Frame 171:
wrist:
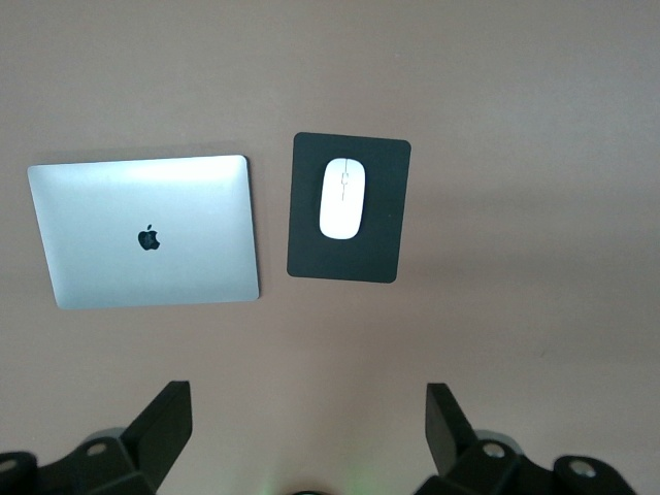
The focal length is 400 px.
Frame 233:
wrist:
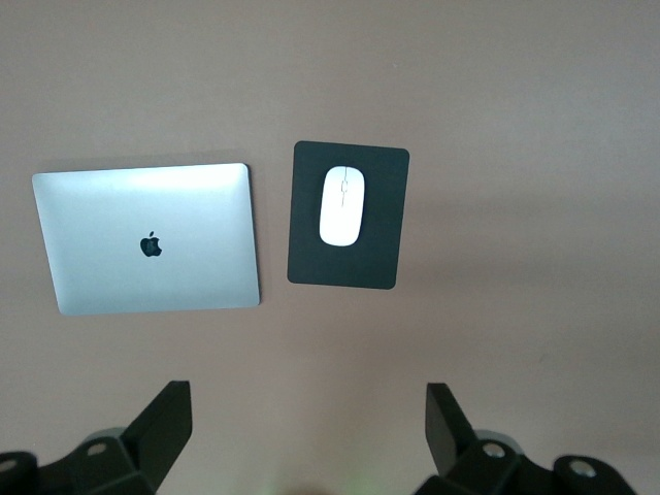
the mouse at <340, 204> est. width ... 58 millimeters.
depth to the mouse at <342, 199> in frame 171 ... 552 millimeters.
